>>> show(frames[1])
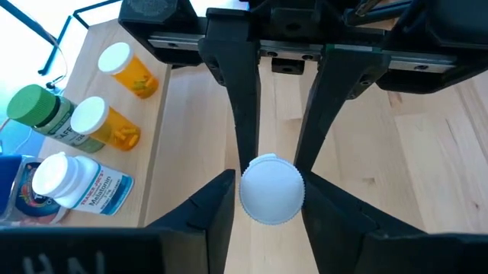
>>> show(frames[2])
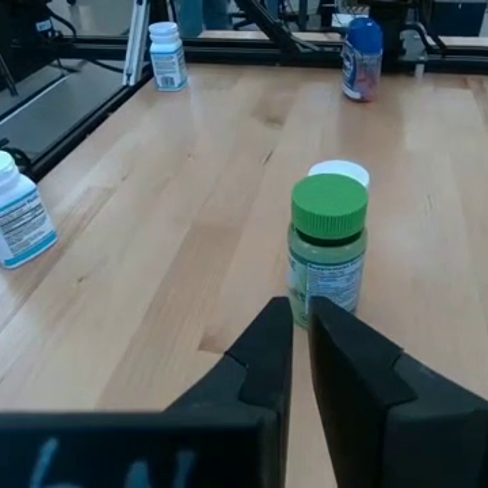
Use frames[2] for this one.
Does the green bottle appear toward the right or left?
right
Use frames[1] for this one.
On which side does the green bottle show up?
left
